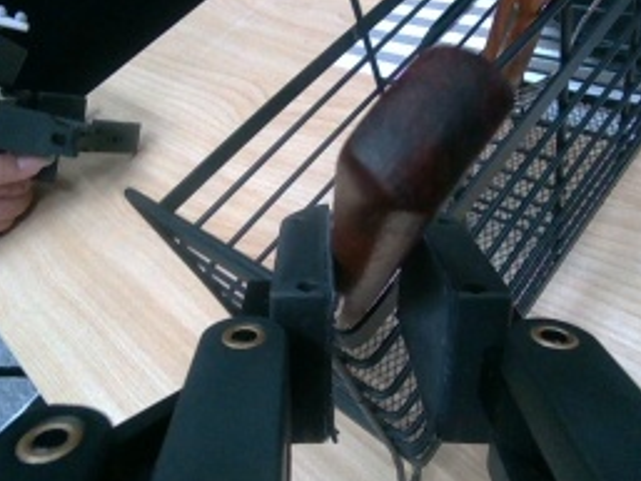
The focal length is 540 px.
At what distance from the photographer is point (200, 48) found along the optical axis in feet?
1.640

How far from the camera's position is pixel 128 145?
0.405 m

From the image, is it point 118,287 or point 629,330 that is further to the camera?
point 118,287

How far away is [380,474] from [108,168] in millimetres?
315

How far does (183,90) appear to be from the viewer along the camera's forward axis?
0.461 metres

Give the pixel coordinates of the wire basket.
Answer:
(534,143)

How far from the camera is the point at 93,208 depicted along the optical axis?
0.394 metres

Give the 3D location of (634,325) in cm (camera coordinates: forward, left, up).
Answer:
(22.8, -13.1, -3.5)

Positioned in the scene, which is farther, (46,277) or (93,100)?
(93,100)

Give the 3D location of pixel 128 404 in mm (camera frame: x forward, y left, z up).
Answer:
(281, 100, -85)

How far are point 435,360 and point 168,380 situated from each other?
0.759 ft

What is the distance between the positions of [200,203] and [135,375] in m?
0.120

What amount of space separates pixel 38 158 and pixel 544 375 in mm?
387

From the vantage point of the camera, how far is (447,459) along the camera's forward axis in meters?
0.218

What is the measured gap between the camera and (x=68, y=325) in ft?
1.081

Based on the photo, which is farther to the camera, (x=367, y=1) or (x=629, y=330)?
(x=367, y=1)

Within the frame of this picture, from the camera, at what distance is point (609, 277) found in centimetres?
24.3

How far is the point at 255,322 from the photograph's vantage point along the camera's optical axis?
75 mm
